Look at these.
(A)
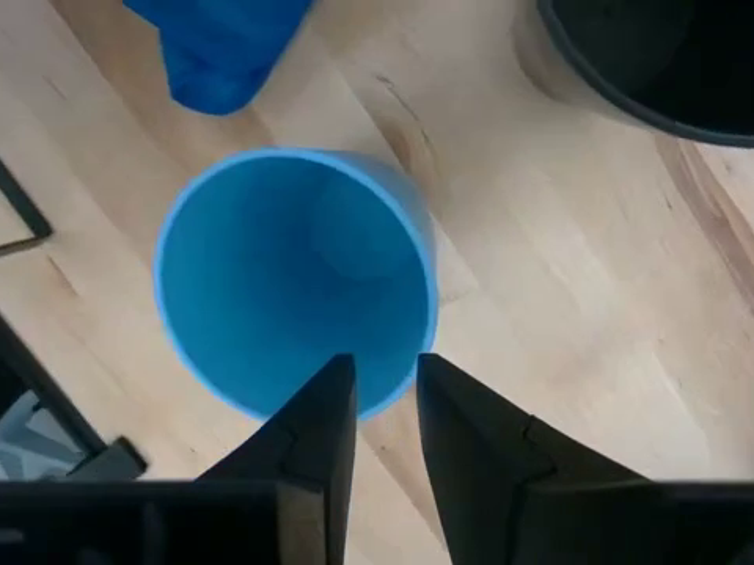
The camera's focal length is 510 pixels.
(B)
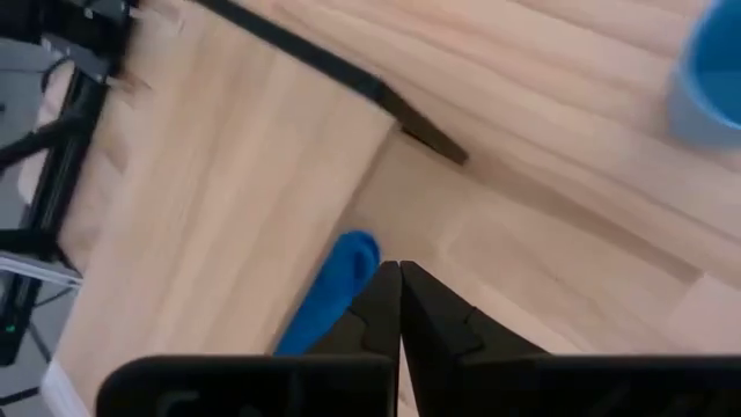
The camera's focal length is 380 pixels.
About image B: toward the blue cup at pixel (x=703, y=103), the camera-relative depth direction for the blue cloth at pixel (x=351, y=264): closer
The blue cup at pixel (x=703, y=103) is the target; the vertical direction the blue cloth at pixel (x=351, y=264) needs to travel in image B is up.
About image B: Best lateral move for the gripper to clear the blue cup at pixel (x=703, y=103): left.
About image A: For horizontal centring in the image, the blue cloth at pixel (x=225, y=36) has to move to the right.
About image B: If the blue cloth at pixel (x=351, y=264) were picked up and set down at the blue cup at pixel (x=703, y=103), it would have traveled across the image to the right.
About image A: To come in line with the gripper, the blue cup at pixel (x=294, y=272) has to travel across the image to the right.
